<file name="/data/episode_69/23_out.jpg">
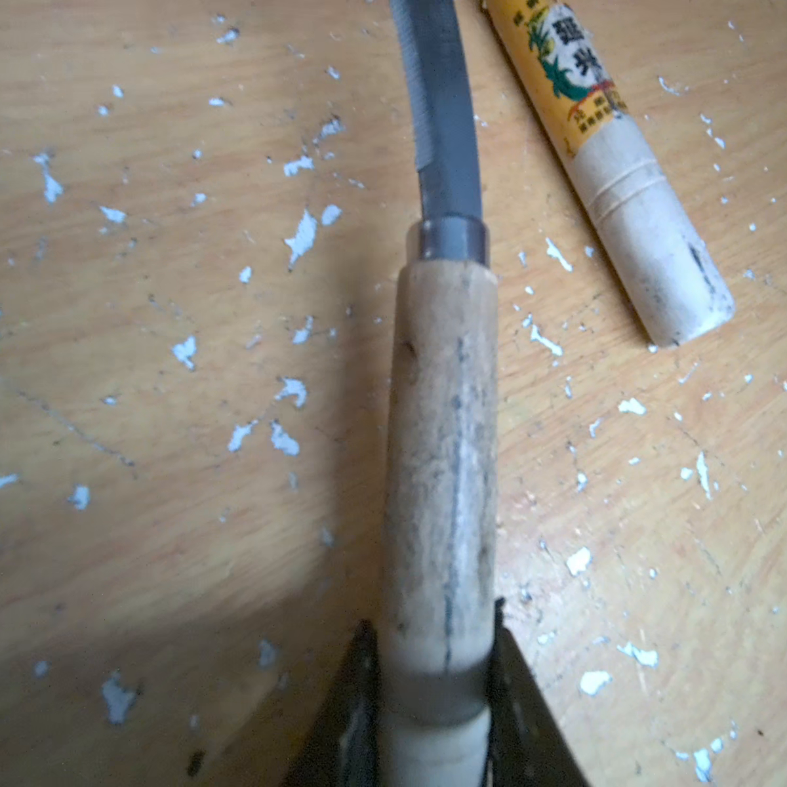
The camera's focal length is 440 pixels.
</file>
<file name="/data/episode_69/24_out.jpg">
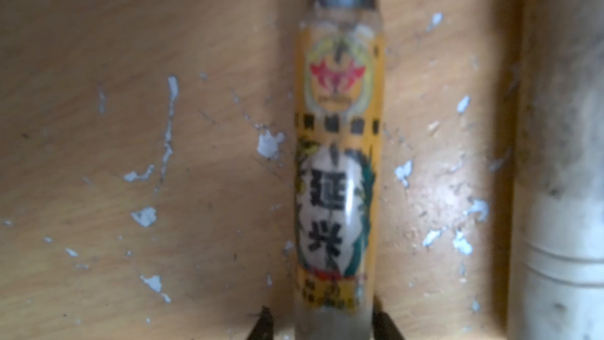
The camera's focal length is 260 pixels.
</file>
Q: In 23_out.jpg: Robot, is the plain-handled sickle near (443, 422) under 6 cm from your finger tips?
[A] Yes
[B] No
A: A
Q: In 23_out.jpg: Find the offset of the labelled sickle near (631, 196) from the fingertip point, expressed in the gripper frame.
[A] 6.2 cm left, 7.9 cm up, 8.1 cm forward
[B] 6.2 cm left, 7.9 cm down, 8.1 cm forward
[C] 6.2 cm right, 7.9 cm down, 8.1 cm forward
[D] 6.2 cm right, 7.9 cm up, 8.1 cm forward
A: D
